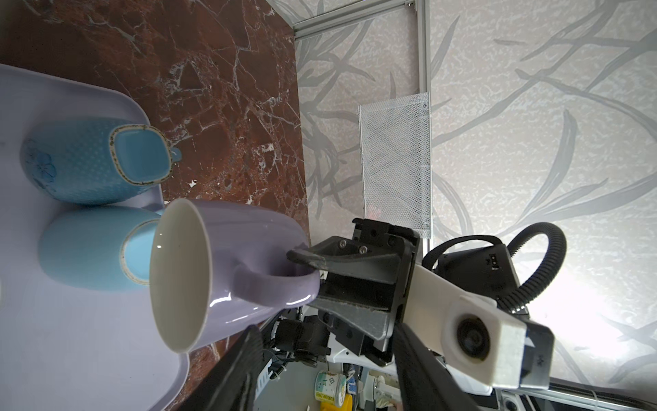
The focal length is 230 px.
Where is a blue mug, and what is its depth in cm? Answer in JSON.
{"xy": [90, 160], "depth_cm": 18.6}
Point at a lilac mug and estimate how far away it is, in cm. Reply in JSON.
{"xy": [224, 277], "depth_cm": 12.2}
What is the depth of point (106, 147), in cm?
18.3
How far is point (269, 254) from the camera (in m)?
0.14
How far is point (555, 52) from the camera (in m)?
0.55
